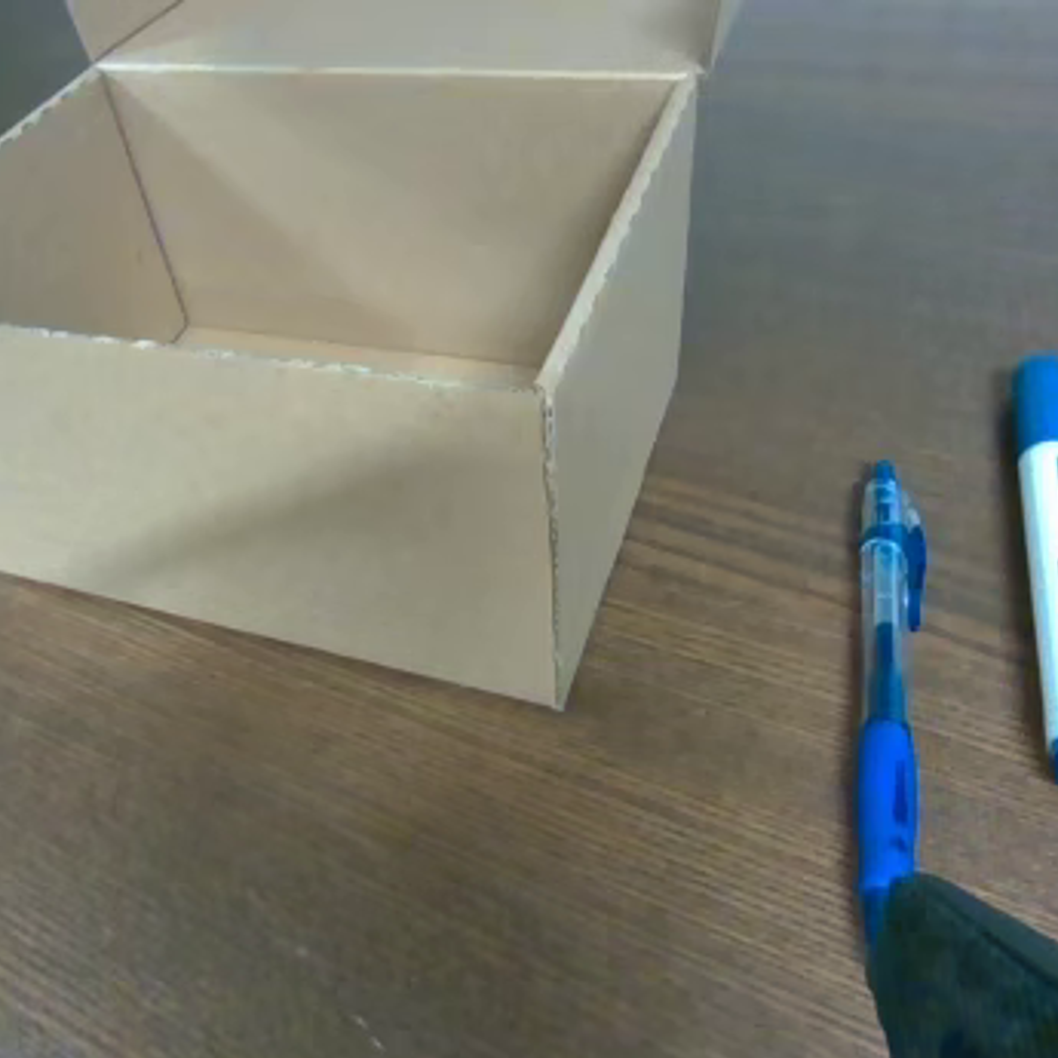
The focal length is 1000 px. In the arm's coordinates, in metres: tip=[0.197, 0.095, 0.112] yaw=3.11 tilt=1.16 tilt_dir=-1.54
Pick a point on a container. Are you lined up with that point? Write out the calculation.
Container: pixel (305, 433)
Going straight down, the gripper lands: below the image
Offset right in the image ≈ -0.028 m
Offset up in the image ≈ 0.120 m
Image right, in the arm's axes = (cos(yaw), sin(yaw)) = (cos(3.11), sin(3.11)) = (-1.000, 0.032)
Image up, in the arm's axes = (-sin(yaw), cos(yaw)) = (-0.032, -1.000)
Move = offset right · image right + offset up · image up = -0.028 · (-1.000, 0.032) + 0.120 · (-0.032, -1.000) = (0.024, -0.121) m
New position = tip + move = (0.197, 0.095) + (0.024, -0.121) = (0.221, -0.026) m
Length of the move = √(0.024² + (-0.121)²) = 0.123 m
Lined up (within 0.02 m)? 0.123 ≥ 0.02, so no
